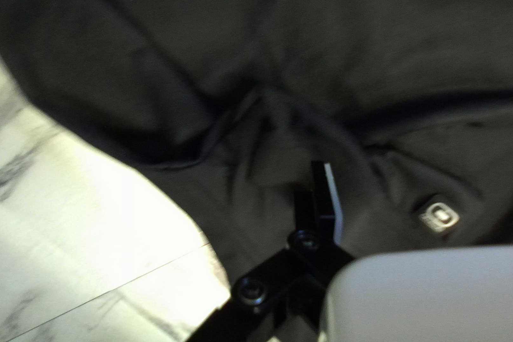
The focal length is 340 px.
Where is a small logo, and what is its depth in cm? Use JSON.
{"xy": [440, 217], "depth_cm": 21.0}
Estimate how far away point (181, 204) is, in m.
0.204
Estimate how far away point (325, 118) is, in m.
0.183
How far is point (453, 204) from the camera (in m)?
0.209
